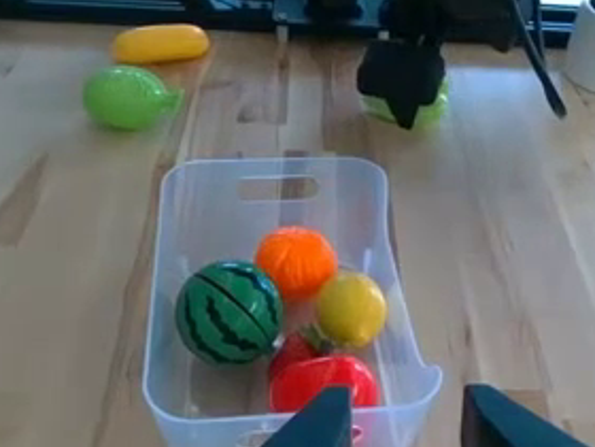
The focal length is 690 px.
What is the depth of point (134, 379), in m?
0.399
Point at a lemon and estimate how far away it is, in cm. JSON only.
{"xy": [351, 307], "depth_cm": 40.4}
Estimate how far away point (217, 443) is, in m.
0.314
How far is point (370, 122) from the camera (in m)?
0.621
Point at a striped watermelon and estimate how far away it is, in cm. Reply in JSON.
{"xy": [228, 313], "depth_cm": 38.7}
